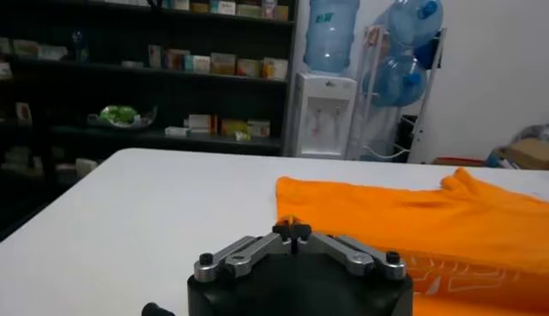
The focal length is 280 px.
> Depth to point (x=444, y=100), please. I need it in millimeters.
The camera is 1923 millimeters from point (x=444, y=100).
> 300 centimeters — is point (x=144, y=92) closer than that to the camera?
Yes
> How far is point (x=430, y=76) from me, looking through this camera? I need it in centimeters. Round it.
Depth: 153 centimeters.
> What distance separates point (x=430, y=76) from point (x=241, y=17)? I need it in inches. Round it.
Best guess: 42 inches.
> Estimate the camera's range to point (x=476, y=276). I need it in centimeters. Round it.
26 centimeters, roughly.
